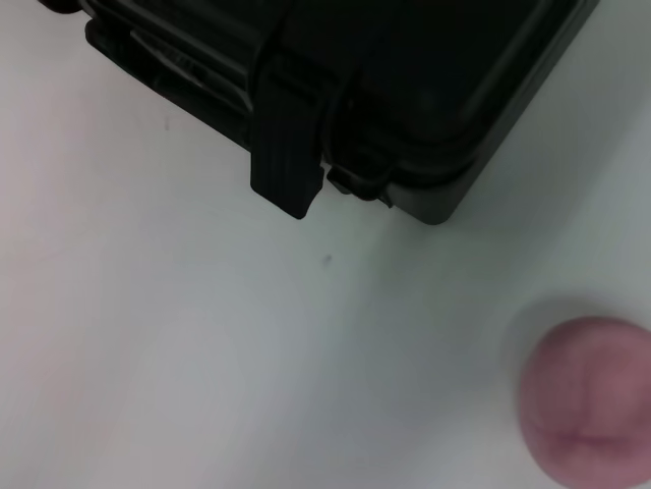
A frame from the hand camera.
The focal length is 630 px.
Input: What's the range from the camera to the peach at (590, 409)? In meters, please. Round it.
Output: It's about 0.25 m away.
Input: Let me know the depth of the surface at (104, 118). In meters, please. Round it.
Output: Depth: 0.35 m.
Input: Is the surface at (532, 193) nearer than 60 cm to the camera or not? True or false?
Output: True
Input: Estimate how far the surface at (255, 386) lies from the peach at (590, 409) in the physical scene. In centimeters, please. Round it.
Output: They're about 15 cm apart.
